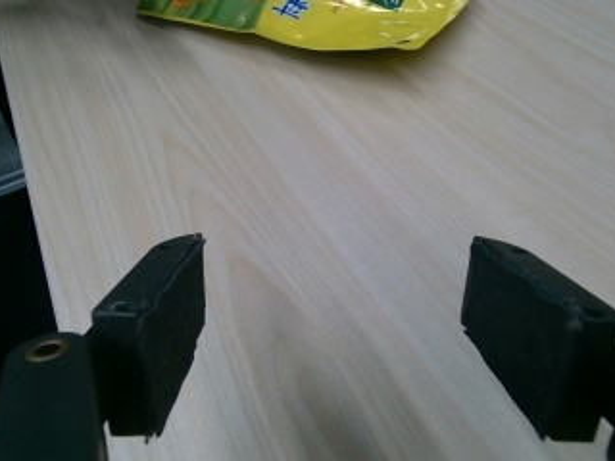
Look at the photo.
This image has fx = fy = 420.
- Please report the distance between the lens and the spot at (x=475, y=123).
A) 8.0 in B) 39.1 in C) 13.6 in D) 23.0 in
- A) 8.0 in
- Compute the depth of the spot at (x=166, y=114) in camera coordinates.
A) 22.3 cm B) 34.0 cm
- A) 22.3 cm
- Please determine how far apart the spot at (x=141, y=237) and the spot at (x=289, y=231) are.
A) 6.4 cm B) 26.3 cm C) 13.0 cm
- A) 6.4 cm
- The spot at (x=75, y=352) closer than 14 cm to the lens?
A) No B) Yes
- B) Yes
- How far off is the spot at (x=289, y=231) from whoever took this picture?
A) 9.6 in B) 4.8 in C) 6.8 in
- C) 6.8 in
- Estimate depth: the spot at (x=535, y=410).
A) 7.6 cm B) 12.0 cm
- A) 7.6 cm
